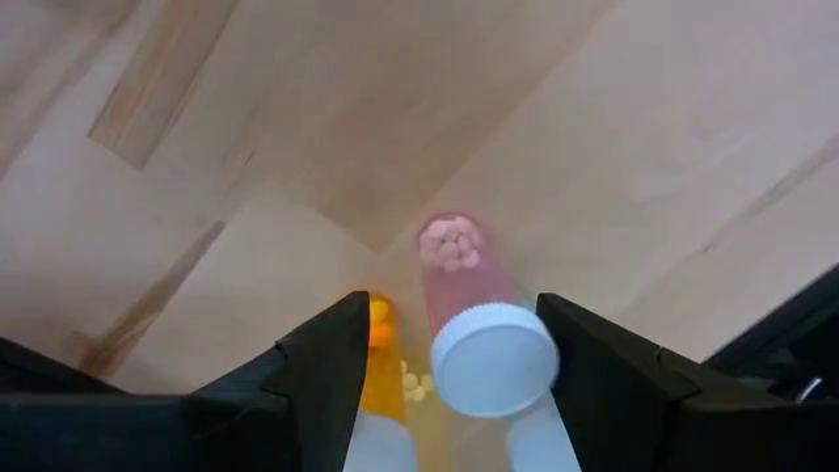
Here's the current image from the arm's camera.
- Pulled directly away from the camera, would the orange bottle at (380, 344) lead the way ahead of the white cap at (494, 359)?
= yes
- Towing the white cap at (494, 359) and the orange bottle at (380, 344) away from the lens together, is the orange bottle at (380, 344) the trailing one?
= no
